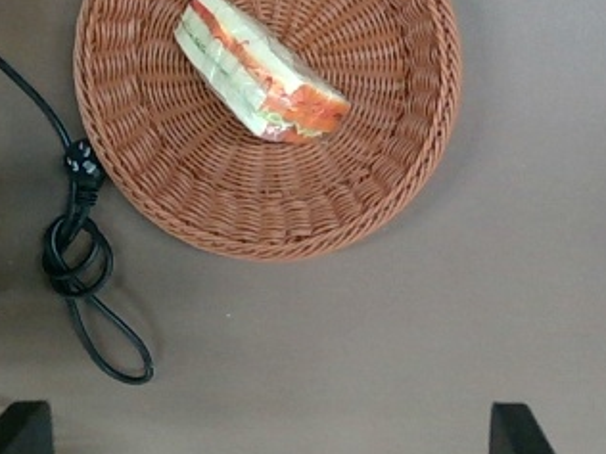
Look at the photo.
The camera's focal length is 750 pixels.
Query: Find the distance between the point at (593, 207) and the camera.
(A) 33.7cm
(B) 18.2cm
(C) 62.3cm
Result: C
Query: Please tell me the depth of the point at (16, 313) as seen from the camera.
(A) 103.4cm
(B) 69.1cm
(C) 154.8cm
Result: B
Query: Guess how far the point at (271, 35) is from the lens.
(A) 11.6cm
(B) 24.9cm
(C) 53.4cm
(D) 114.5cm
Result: C
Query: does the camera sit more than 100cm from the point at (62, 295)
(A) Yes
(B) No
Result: B
